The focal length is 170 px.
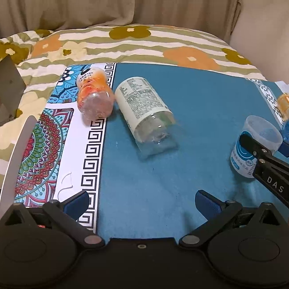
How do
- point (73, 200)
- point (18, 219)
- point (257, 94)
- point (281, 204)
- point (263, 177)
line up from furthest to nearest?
point (257, 94) > point (281, 204) > point (263, 177) > point (73, 200) > point (18, 219)

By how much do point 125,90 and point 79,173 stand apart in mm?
134

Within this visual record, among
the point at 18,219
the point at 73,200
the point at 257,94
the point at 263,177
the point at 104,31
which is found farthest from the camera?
the point at 104,31

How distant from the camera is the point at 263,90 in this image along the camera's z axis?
37.2cm

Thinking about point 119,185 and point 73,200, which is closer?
point 73,200

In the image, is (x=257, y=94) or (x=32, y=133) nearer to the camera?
(x=32, y=133)

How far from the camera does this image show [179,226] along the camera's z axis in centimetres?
18.5

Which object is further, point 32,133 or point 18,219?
point 32,133

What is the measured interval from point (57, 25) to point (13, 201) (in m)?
1.503

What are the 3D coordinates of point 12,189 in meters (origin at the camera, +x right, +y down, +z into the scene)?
(-0.185, 0.059, 0.171)

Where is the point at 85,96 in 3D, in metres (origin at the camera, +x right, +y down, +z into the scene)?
(-0.086, -0.071, 0.223)

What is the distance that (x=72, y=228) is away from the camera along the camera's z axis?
6.4cm

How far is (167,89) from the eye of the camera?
0.323 m

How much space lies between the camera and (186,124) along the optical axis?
0.275 meters

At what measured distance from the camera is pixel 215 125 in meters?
0.279

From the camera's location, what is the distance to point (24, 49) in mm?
769

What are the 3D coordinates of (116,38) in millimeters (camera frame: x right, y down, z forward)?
(-161, -632, 824)

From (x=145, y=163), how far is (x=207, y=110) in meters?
0.167

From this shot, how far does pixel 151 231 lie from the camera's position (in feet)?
0.590

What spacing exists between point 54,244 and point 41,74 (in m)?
0.854

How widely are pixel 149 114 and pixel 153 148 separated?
0.055 meters

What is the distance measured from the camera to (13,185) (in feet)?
0.570

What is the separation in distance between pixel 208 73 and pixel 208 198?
36.7 cm
